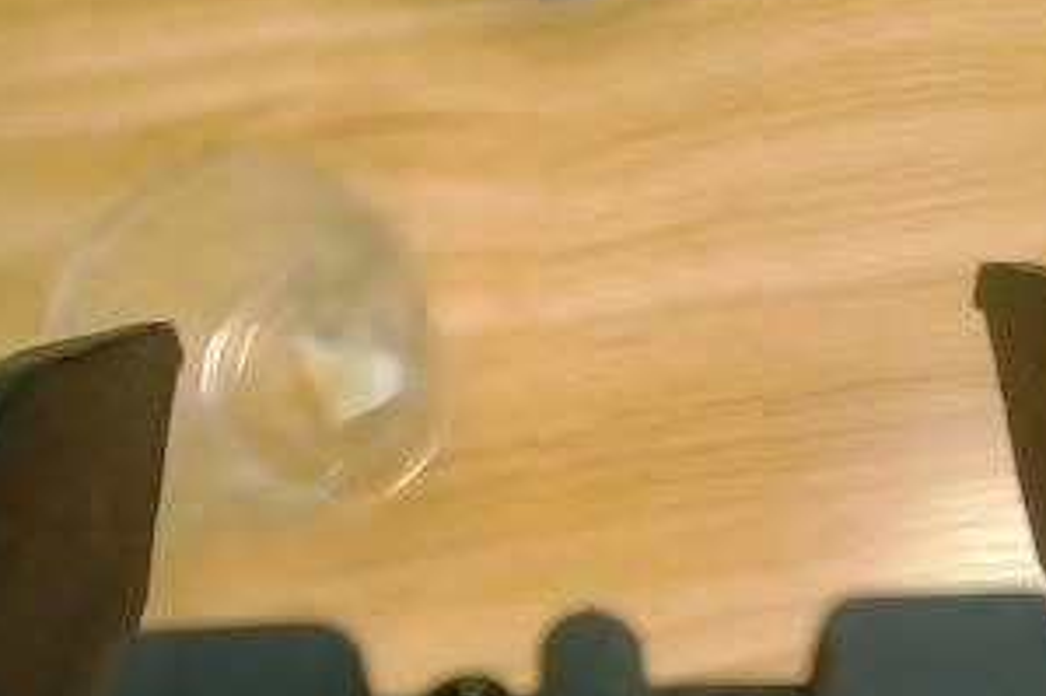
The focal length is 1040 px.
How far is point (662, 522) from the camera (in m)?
0.28
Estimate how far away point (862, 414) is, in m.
0.28
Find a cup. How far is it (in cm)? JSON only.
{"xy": [278, 354], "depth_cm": 28.2}
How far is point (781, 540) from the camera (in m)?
0.28
